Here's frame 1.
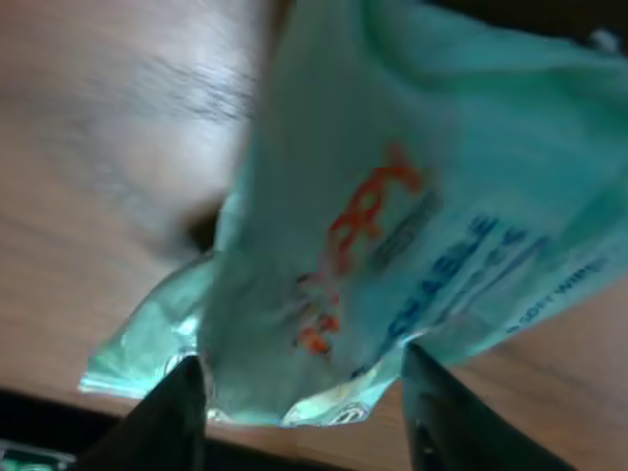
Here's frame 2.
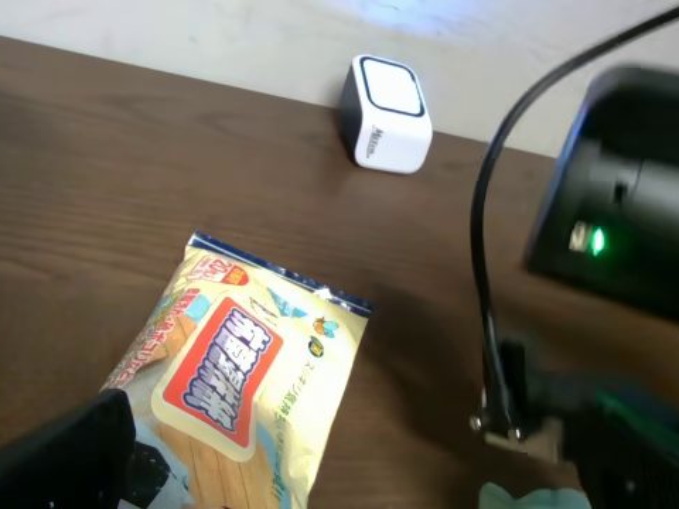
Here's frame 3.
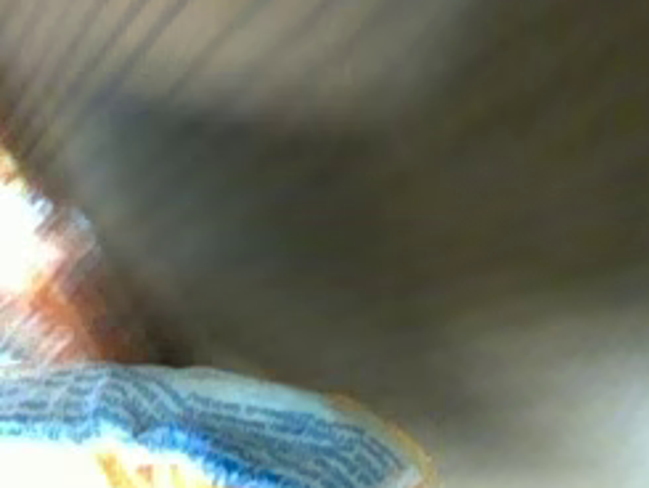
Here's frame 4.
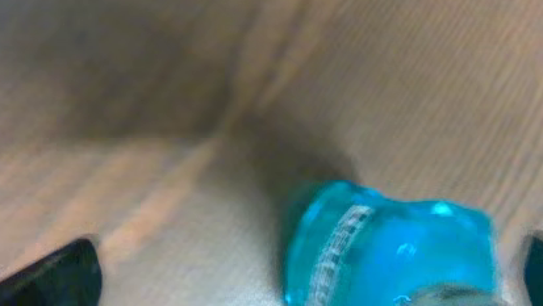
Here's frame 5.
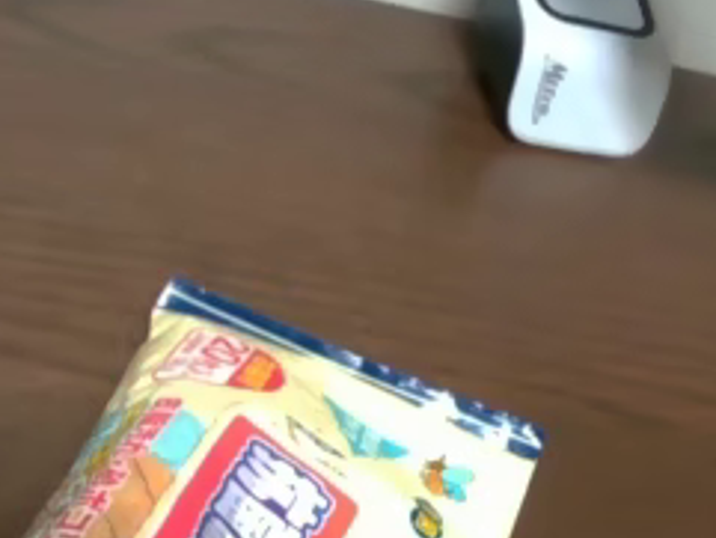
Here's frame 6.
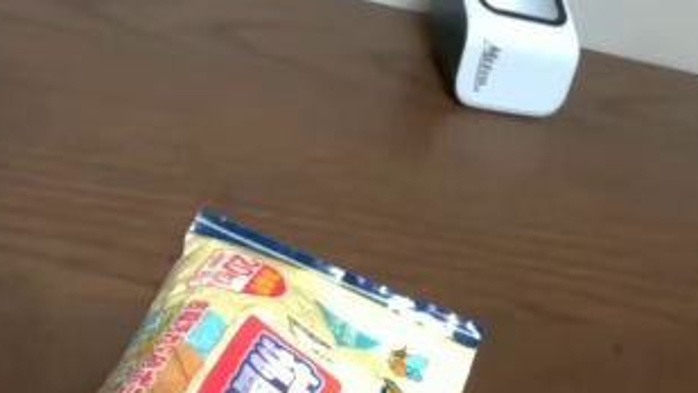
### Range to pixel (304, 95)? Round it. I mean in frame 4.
24 cm

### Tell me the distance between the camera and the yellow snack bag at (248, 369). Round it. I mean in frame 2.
23 cm

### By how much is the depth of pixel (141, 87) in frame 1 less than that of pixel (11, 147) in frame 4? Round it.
15 cm

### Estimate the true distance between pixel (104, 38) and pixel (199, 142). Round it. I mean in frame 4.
8 cm

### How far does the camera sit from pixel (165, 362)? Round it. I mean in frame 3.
16 cm

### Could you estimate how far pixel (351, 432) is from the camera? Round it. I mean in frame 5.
29 cm

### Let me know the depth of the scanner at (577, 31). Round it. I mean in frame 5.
49 cm

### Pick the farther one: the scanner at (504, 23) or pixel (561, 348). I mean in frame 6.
the scanner at (504, 23)

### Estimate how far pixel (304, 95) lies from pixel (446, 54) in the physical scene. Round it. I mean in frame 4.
9 cm

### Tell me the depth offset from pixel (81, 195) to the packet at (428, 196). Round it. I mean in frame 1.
-2 cm

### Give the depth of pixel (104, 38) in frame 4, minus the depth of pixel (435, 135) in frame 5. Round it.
-26 cm

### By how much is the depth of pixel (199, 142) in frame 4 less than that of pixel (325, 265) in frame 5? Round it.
16 cm

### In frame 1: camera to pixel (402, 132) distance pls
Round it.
8 cm

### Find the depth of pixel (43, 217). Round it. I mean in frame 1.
11 cm

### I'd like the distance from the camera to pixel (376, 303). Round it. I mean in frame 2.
36 cm

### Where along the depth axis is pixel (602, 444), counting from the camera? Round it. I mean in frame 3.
10 cm

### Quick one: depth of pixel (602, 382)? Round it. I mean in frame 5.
38 cm

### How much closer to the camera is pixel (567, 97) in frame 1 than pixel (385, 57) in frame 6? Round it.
47 cm

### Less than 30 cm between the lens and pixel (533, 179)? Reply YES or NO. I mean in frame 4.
YES

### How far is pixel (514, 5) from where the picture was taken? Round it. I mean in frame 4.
25 cm

